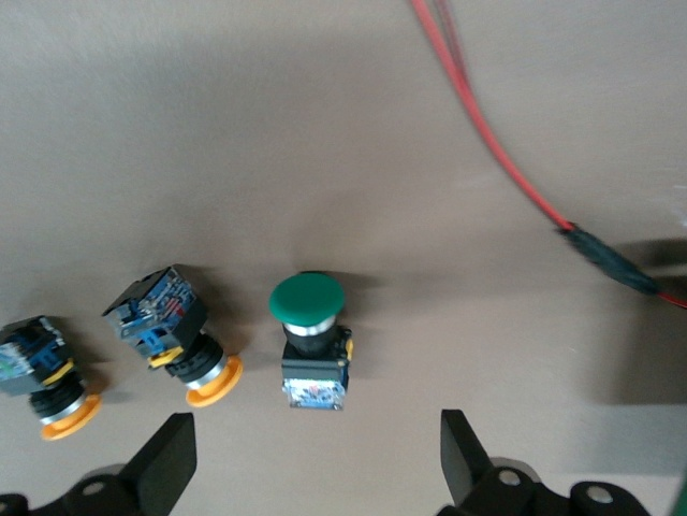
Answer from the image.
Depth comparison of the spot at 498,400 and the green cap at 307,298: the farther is the spot at 498,400.
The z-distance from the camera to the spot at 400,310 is 23.7 centimetres.
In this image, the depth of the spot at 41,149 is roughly 20.8 centimetres.
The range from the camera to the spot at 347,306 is 24.1 centimetres.
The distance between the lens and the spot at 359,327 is 24.7 centimetres.
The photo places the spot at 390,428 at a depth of 29.0 centimetres.
